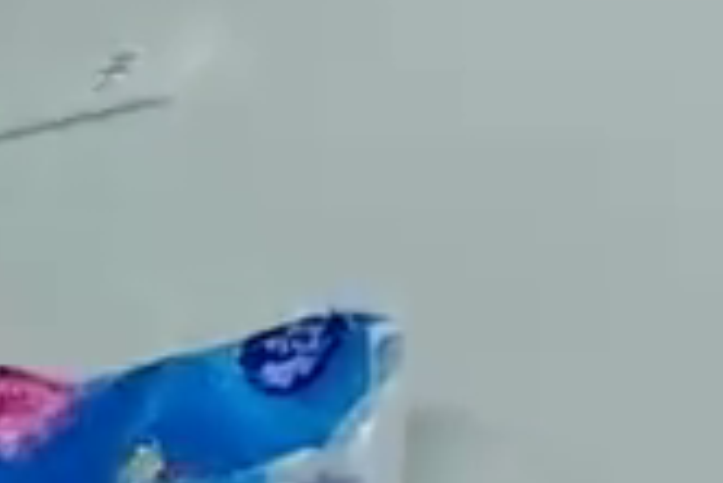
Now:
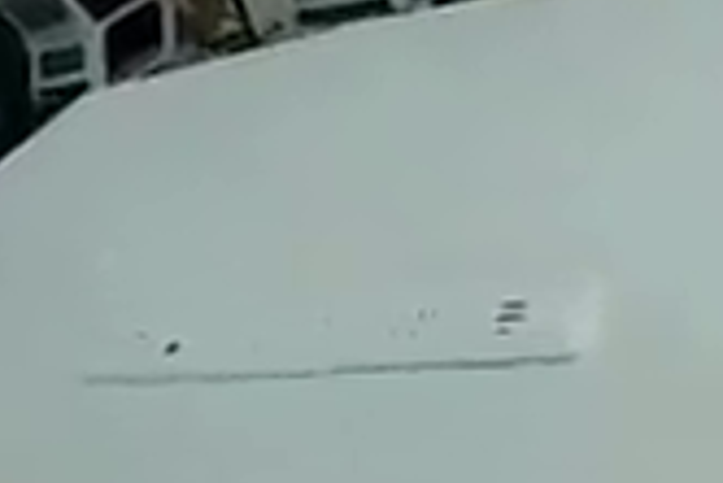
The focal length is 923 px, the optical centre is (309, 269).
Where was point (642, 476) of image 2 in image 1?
[189, 214]
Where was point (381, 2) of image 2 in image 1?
out of view
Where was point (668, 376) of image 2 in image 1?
[260, 104]
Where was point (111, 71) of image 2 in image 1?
out of view
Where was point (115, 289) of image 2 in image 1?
out of view
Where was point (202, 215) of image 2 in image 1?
out of view
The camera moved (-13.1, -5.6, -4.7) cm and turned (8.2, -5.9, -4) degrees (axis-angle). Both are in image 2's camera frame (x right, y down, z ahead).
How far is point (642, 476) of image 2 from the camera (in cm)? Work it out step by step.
Match in image 1: (189, 214)
Lens distortion: too large to triangulate
Estimated depth ≈ 32.0 cm
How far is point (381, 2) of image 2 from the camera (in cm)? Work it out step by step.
Match in image 1: out of view, so can't triangulate
Estimated depth ≈ 256.9 cm
